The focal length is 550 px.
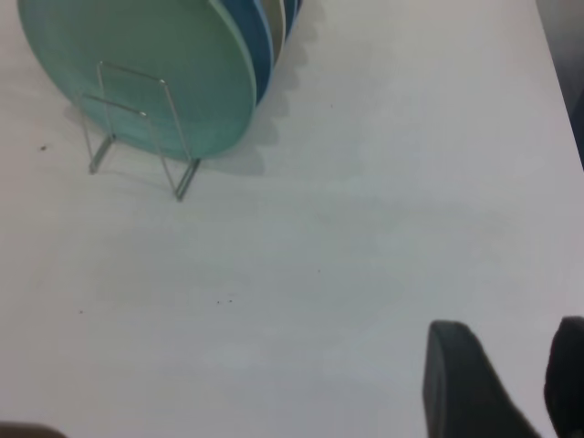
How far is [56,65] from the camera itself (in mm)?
482

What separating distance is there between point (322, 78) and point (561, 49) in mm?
390

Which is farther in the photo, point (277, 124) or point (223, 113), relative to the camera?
point (277, 124)

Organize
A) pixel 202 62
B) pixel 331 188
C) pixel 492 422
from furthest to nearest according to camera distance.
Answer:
1. pixel 331 188
2. pixel 202 62
3. pixel 492 422

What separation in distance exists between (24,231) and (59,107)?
14.1cm

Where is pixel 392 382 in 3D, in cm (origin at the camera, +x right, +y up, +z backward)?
(7.9, -12.0, -42.0)

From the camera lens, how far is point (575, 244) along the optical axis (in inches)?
19.37

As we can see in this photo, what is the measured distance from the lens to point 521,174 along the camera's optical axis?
0.530 metres

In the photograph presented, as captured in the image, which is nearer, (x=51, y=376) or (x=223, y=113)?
(x=51, y=376)

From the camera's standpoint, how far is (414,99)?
574mm

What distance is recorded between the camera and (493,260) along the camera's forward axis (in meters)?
0.480

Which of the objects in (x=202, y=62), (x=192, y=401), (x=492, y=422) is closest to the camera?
(x=492, y=422)

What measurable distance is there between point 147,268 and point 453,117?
0.335 m

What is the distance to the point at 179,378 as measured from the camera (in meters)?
0.414

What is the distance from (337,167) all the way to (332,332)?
0.164 metres

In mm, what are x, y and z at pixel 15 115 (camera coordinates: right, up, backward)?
(-261, 104, -538)

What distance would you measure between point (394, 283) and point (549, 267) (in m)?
0.136

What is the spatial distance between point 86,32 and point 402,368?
0.368m

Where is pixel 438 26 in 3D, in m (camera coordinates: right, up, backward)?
(0.171, 0.223, -0.634)

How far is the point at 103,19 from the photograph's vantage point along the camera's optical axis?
0.444 m

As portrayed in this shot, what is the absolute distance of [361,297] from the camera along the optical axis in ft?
1.493

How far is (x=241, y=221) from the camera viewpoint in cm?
48.8

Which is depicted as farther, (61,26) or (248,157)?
(248,157)
